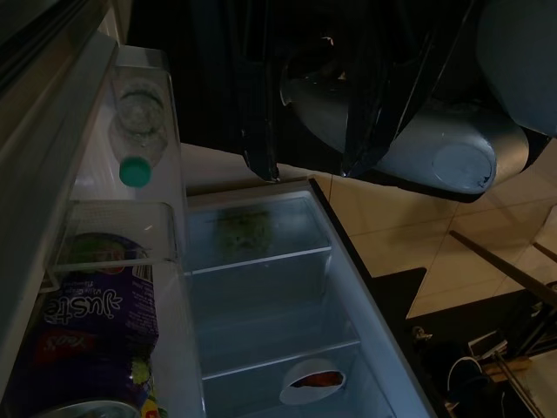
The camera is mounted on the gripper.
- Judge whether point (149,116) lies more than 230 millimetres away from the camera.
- Yes
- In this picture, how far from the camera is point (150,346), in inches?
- About 7.4 inches
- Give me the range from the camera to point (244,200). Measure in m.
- About 0.947 metres
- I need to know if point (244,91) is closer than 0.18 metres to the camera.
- Yes
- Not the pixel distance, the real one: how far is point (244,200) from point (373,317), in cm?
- About 45.4 centimetres
